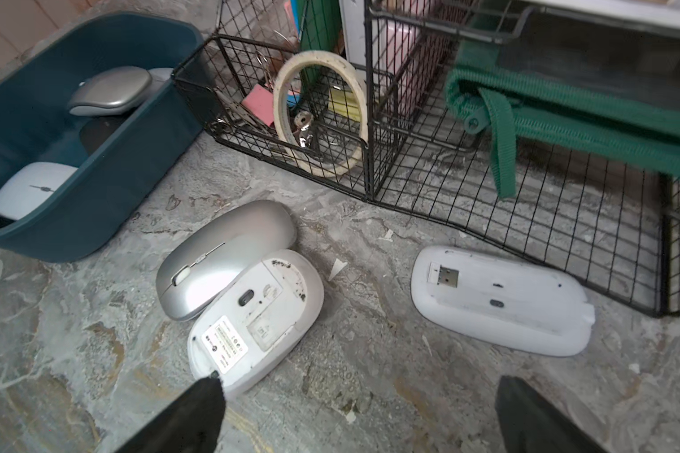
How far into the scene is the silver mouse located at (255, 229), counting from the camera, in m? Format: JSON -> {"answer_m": 0.238}
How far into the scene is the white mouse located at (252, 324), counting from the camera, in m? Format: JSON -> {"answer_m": 0.196}
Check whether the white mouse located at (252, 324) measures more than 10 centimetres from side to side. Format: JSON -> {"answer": false}
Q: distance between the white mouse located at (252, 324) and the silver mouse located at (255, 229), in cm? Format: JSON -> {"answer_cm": 7.2}
